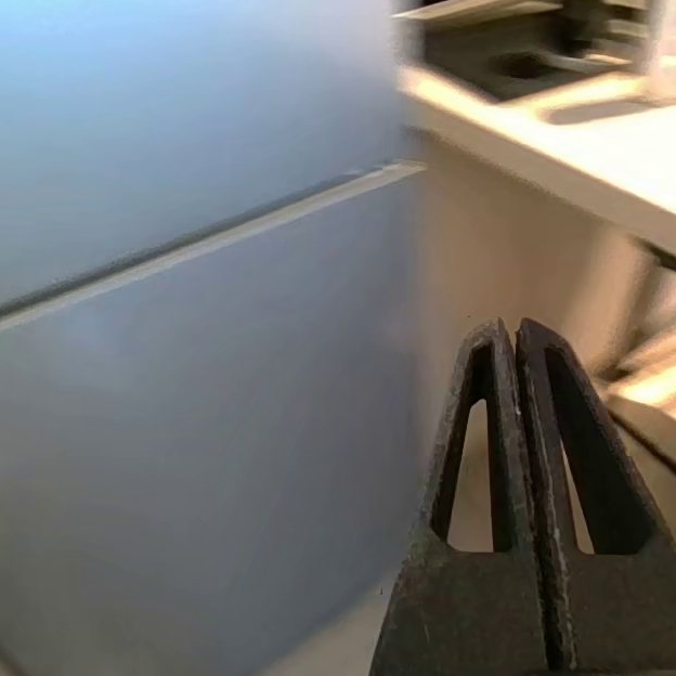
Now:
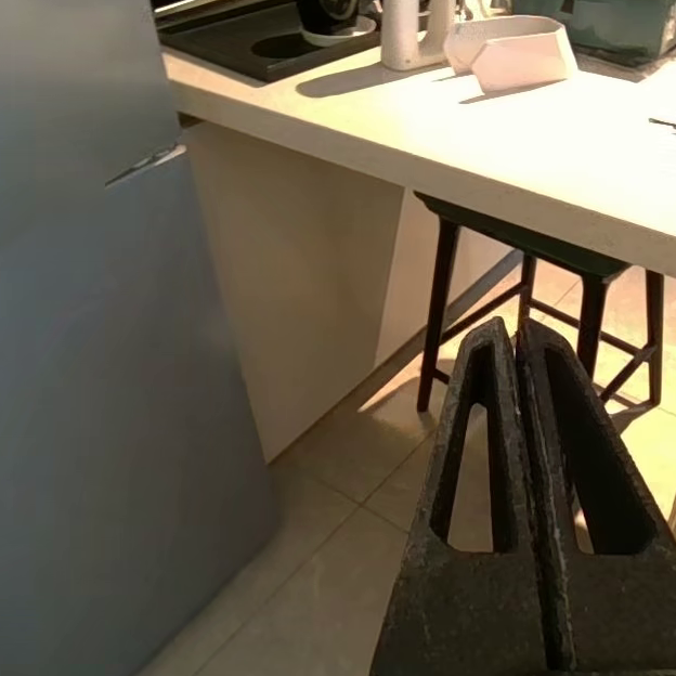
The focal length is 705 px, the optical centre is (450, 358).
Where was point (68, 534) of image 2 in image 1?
[232, 524]
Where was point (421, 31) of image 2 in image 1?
[674, 61]
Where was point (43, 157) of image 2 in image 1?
[274, 161]
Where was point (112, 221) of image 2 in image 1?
[325, 229]
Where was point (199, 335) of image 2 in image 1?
[385, 348]
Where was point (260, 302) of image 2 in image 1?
[446, 319]
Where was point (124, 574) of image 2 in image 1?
[274, 568]
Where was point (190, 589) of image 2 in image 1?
[330, 592]
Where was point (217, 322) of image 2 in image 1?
[404, 337]
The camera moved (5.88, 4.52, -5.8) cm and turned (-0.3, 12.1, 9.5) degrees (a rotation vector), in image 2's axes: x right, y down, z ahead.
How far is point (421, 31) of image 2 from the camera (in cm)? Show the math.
Same point in image 1: (674, 61)
Lens distortion: small
With the camera's turn undone = (674, 61) rotated by (0.3, -12.1, -9.5) degrees = (469, 48)
Shift in x = 469 - 421 = 48 px
Pixels from centre = 469 - 450 = 19 px
Depth = (focal length × move right - pixels from centre × move ahead) / shift = (705 × 5.88 - 19 × (-5.8)) / 48 = (4145.4 - (-110.2)) / 48 = 4255.6 / 48 = 88.7 cm
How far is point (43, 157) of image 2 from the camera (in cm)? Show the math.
Same point in image 1: (274, 161)
Lens distortion: small
With the camera's turn undone = (274, 161) rotated by (0.3, -12.1, -9.5) degrees = (70, 188)
Shift in y = 188 - 157 = 31 px
Pixels from centre = 188 - 358 = -170 px
Depth = (focal length × move down - pixels from centre × move ahead) / shift = (705 × 4.52 - (-170) × (-5.8)) / 31 = (3186.6 - 986) / 31 = 2200.6 / 31 = 71.0 cm
